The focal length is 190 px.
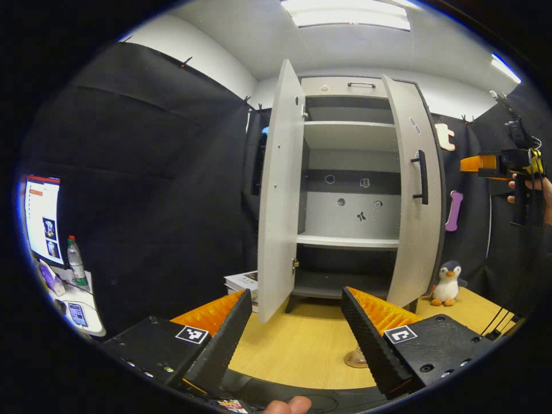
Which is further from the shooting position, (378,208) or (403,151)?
(378,208)

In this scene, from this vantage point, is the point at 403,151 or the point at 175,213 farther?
the point at 175,213

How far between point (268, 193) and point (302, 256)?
1.824 ft

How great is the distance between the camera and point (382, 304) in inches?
3.86

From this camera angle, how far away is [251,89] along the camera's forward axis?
1982mm

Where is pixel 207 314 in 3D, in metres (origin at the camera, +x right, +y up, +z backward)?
(-0.049, -0.081, -0.099)

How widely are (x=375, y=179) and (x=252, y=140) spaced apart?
97.6 centimetres

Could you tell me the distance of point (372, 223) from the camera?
0.725 m

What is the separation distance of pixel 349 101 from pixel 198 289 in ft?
4.356

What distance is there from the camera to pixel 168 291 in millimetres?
788

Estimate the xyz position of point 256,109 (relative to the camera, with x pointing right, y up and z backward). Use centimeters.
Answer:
(-20.7, 97.4, -143.3)

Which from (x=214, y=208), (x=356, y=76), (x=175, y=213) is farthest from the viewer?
(x=214, y=208)

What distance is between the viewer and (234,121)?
1.218m

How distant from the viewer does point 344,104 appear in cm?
60.0

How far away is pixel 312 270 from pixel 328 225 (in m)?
0.240

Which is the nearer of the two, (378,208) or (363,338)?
(363,338)

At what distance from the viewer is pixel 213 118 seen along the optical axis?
102.0 cm

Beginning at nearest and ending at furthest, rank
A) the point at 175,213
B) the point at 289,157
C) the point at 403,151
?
the point at 403,151, the point at 289,157, the point at 175,213

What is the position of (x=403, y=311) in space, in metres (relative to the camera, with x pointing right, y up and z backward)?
(0.079, -0.078, -0.080)

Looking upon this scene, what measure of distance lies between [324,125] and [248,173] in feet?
2.625

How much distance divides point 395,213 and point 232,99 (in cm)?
135.8

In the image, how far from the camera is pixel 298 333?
428mm

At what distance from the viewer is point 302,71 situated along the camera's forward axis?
176.2cm
